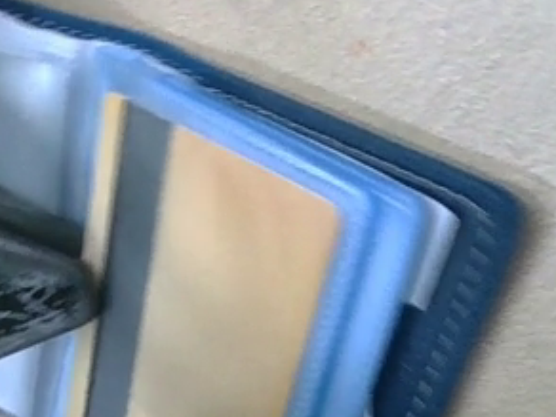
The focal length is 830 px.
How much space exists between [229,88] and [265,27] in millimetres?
12

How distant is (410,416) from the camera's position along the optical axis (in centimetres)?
13.5

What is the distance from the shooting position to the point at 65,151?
0.544 feet

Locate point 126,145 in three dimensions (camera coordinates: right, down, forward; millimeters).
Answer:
(-28, -11, 152)

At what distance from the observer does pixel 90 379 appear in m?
0.174

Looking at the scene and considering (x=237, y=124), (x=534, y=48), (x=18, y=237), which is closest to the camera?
(x=534, y=48)

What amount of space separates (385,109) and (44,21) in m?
0.078

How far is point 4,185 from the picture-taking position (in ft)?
0.573

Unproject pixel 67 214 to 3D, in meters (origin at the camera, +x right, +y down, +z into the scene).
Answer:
(-0.044, 0.001, 0.168)

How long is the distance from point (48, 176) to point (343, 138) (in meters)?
0.067

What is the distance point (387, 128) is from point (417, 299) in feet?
0.087

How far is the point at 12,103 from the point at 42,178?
16mm

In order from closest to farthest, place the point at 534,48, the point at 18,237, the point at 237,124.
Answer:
the point at 534,48, the point at 237,124, the point at 18,237

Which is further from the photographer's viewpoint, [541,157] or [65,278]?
[65,278]

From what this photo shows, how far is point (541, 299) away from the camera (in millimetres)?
122

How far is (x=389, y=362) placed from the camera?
5.30 inches

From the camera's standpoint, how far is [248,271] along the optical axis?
14.2 cm

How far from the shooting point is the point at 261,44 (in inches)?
5.60

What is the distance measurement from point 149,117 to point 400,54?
0.150ft

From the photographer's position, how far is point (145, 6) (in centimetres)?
15.6

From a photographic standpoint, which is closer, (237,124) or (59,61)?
(237,124)

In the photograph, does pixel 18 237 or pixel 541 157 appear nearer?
pixel 541 157

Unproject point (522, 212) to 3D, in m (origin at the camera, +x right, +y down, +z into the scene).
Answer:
(0.033, 0.001, 0.121)
